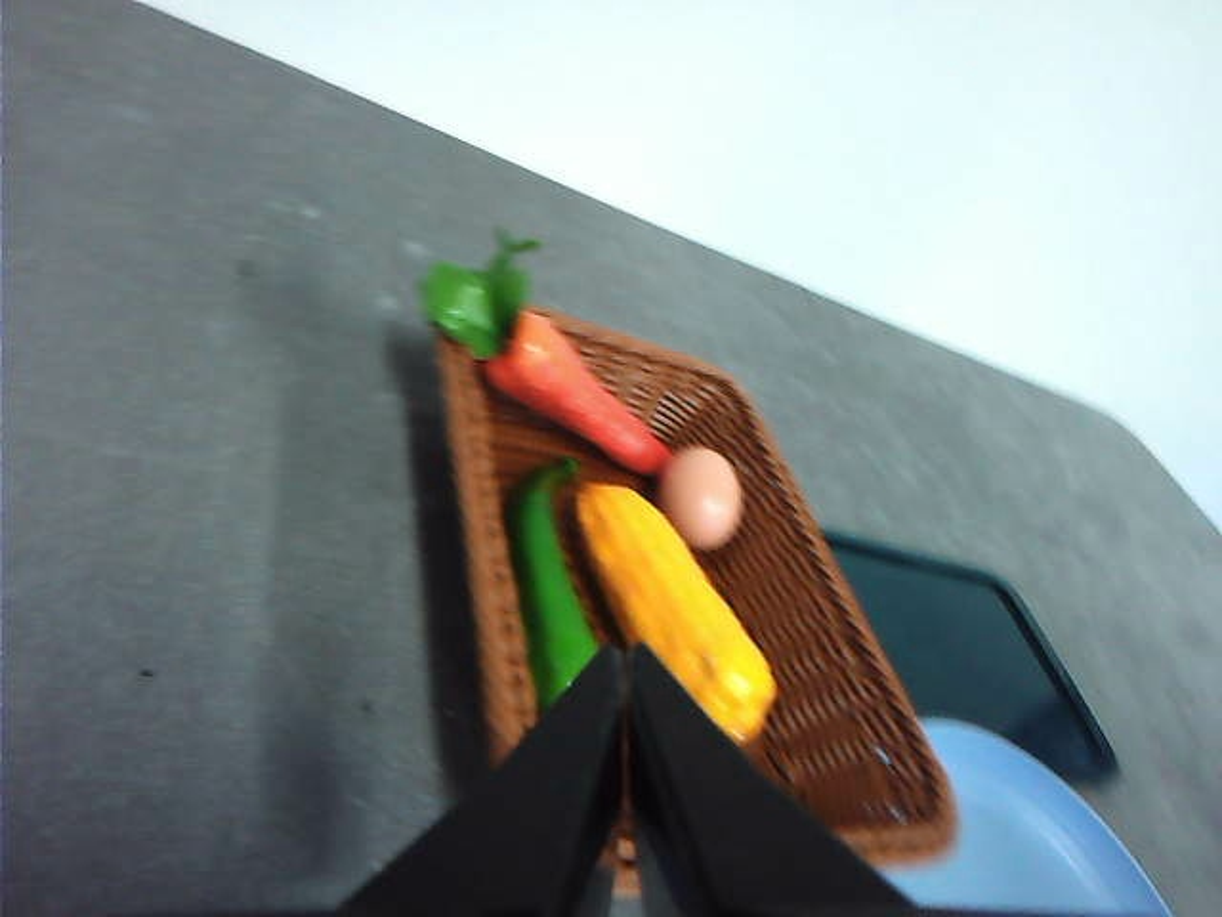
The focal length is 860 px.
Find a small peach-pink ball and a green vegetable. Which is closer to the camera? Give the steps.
Small peach-pink ball: at (699, 497), depth: about 44.3 cm
Green vegetable: at (547, 595), depth: about 34.5 cm
Compare the depths: 34.5 < 44.3
Closer to the camera: green vegetable
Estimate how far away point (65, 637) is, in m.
0.287
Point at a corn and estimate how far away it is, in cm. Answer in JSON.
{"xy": [678, 612], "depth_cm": 35.8}
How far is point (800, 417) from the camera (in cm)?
68.1
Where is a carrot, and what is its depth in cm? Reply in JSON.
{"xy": [573, 390], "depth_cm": 43.1}
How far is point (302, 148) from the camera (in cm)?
59.1
